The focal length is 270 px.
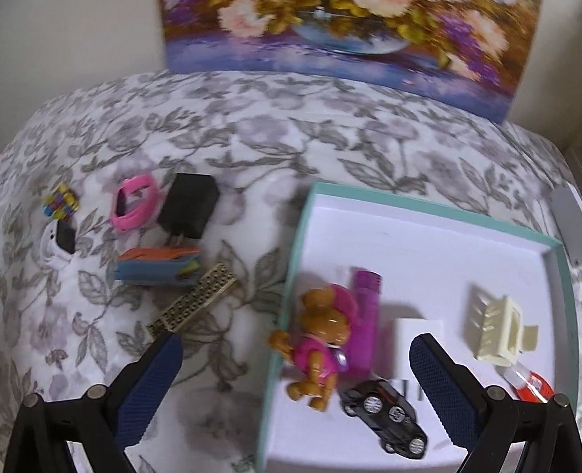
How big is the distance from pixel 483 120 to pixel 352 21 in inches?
10.22

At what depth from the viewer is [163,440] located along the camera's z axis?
0.147 m

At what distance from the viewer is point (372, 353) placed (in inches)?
6.84

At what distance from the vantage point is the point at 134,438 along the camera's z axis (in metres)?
0.056

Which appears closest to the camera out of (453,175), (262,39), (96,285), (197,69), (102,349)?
(102,349)

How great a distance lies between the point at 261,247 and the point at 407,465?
21.5 cm

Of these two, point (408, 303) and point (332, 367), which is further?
point (408, 303)

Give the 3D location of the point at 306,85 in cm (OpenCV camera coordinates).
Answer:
(2.2, -22.2, 35.8)

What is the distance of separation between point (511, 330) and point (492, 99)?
0.367m

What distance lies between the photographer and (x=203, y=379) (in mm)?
175

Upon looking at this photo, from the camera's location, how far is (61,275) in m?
0.214

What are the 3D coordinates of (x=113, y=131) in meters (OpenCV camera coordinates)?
(-0.267, -0.162, 0.329)

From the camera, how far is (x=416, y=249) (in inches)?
8.75

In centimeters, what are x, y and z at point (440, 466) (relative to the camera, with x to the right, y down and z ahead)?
(11.6, 17.4, 13.0)

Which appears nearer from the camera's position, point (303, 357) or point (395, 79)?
point (303, 357)

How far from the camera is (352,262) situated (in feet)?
0.713

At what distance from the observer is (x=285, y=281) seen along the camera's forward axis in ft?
0.701

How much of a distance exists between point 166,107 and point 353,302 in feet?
1.225

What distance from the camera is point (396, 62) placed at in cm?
32.9

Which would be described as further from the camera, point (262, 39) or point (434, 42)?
point (262, 39)

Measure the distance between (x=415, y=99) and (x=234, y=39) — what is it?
0.298 meters

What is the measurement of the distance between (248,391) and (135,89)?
0.515 metres

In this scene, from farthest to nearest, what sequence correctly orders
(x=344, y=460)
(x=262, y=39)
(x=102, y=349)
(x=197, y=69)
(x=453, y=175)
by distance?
(x=197, y=69)
(x=262, y=39)
(x=453, y=175)
(x=102, y=349)
(x=344, y=460)
